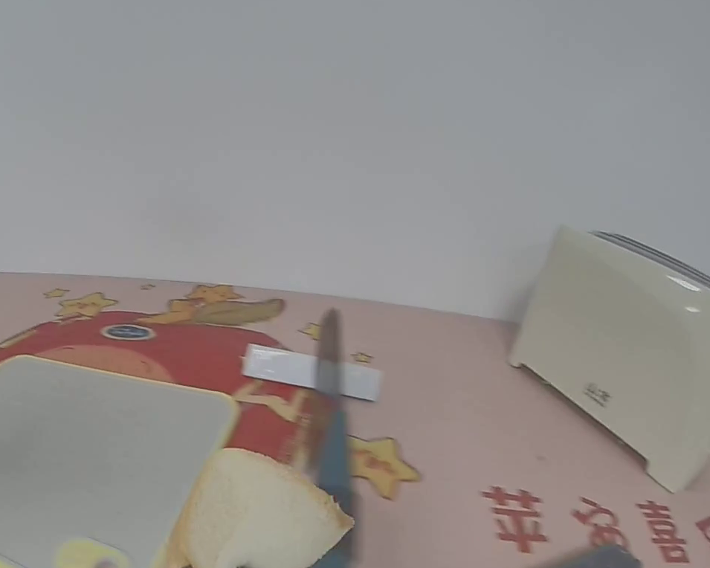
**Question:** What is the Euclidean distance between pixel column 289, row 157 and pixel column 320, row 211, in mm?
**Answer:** 81 mm.

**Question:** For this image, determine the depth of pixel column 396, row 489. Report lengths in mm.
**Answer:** 244 mm.

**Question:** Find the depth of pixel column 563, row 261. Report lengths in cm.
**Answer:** 37.9 cm.

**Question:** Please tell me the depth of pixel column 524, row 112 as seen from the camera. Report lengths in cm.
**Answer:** 49.9 cm.

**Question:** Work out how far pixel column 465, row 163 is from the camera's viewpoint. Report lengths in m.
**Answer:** 0.518 m.

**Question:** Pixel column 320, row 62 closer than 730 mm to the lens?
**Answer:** Yes.

